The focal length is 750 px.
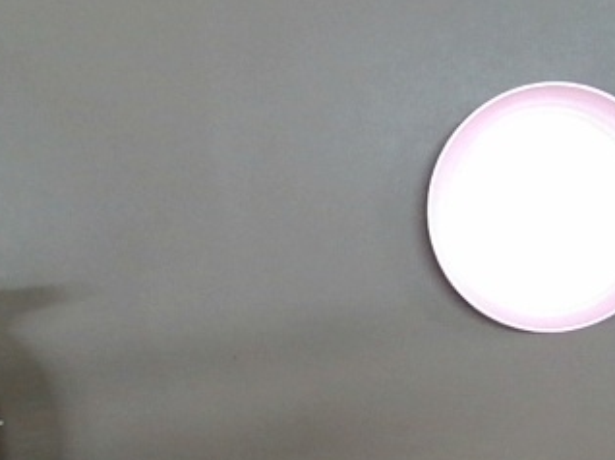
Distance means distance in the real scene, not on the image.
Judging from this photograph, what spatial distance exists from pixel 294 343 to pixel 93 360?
173 mm

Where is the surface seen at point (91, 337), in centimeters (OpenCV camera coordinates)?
(-18.1, 9.2, 64.8)

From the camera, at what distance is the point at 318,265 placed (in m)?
0.623

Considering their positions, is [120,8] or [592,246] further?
[120,8]

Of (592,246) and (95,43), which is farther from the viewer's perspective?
(95,43)

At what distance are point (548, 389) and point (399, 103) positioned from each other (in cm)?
26.6

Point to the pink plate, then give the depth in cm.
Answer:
[552, 205], 58.9 cm

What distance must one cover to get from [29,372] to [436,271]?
35.7 centimetres

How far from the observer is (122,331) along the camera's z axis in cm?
64.4

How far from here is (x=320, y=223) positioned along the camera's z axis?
2.039 feet

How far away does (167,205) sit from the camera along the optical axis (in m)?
0.636

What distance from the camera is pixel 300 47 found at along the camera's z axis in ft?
2.030

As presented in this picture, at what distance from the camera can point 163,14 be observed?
63.1 cm

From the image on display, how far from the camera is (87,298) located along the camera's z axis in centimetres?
64.7

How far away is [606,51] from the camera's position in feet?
1.932

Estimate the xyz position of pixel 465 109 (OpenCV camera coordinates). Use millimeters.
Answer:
(127, -96, 604)

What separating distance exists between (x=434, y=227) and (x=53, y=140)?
1.051 ft
